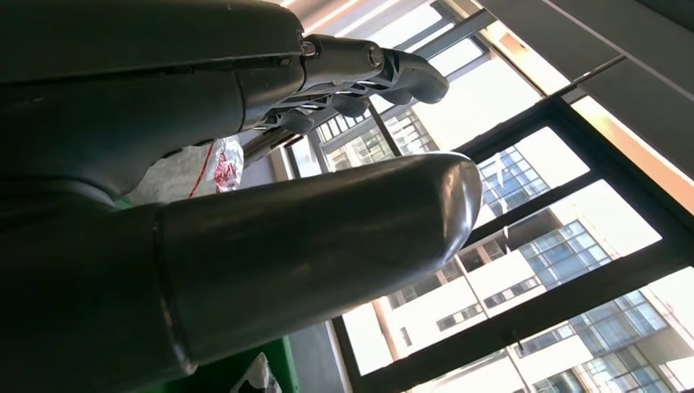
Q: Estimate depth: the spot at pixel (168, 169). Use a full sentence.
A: The depth of the spot at pixel (168, 169) is 39.1 cm.
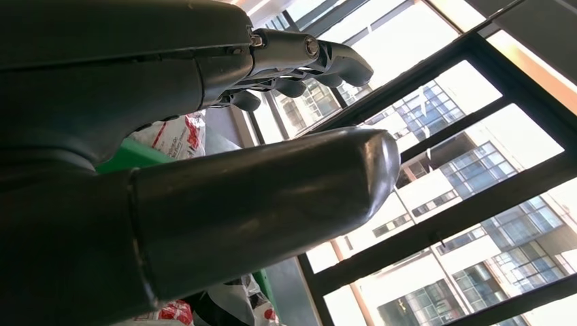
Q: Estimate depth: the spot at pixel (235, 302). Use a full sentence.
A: The depth of the spot at pixel (235, 302) is 29.8 cm.
